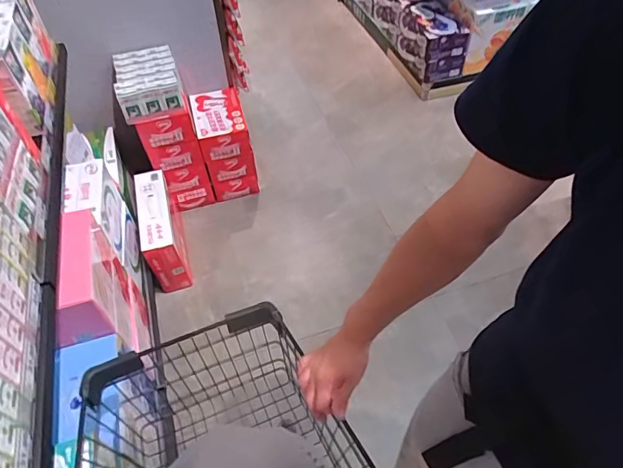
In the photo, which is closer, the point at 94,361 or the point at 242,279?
the point at 94,361

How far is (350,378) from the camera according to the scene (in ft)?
1.98

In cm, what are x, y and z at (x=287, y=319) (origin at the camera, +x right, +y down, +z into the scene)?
(-8.1, 29.1, 155.0)

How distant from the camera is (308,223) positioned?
180.2 centimetres

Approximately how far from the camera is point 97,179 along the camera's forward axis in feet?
4.29

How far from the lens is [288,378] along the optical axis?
3.066 feet

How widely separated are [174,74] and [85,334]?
3.190 ft

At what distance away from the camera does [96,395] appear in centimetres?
68.6

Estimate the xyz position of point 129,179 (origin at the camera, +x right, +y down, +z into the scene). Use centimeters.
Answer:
(-66.1, -19.9, 165.5)

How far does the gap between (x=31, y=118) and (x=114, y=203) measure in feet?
1.19

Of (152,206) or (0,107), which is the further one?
(152,206)

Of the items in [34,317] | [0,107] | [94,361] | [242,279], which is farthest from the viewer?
[242,279]

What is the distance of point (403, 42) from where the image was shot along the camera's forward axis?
2315mm

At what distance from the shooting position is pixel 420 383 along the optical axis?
55.02 inches

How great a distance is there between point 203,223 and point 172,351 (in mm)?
1172

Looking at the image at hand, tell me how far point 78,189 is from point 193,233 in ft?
1.96

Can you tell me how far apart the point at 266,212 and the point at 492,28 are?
1.32 metres

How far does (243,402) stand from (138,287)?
658 millimetres

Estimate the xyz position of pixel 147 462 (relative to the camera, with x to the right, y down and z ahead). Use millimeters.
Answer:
(-310, 432, 861)

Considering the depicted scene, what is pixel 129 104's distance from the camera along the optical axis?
4.899ft

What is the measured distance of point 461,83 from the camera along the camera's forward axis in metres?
2.29

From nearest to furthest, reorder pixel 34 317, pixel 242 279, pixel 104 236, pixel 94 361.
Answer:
pixel 34 317
pixel 94 361
pixel 104 236
pixel 242 279

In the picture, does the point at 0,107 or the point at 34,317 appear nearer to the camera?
the point at 34,317
